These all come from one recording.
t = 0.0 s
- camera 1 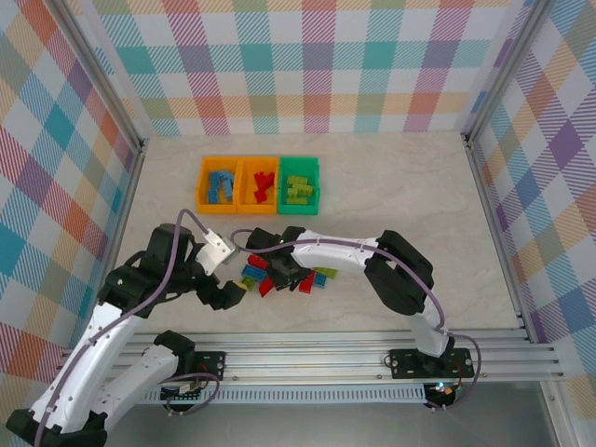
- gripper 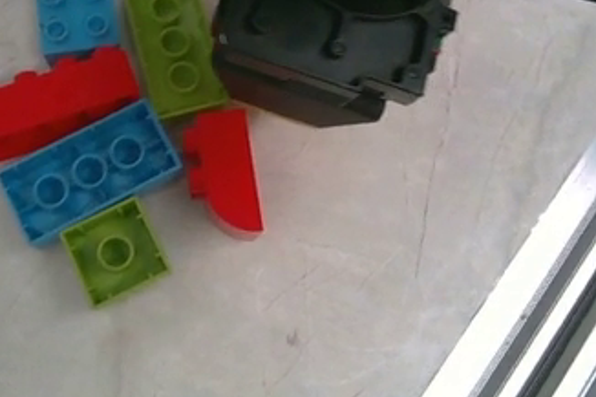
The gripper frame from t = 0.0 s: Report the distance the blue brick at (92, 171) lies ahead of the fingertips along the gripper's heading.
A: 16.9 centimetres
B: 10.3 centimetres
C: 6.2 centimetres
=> A
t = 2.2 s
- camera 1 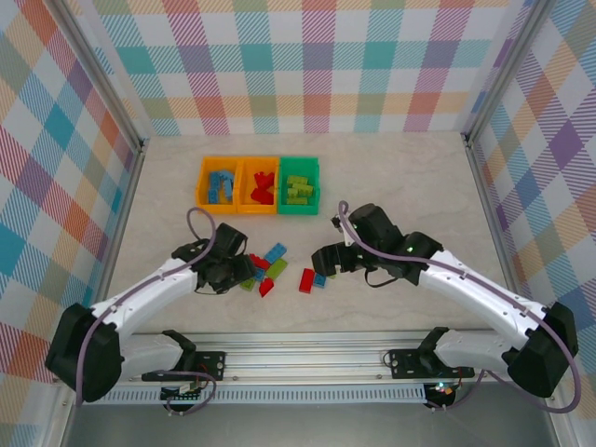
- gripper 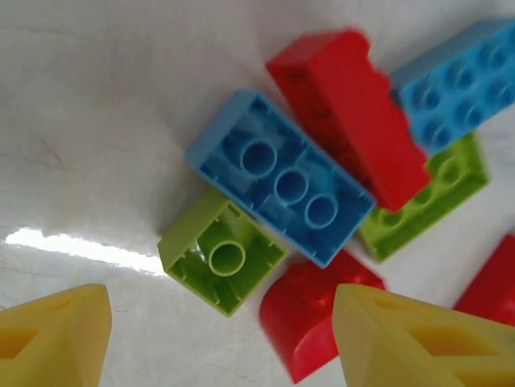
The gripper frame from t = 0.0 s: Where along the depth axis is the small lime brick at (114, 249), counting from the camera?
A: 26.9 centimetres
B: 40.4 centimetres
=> A
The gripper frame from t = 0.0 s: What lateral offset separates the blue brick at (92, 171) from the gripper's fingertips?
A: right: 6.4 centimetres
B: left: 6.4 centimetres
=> B
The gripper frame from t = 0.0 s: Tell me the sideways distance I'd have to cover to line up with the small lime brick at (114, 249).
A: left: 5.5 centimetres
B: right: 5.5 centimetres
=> A
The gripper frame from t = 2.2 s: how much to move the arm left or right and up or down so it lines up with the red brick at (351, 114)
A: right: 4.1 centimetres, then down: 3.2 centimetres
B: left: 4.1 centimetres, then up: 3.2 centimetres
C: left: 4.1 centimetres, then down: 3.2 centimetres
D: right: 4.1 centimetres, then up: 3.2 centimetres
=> D
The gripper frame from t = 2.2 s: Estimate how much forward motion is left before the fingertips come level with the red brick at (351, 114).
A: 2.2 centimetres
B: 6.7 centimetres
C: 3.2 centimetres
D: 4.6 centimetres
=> D
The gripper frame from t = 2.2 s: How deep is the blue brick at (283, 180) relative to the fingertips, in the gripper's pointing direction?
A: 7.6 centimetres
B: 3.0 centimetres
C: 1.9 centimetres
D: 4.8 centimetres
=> D
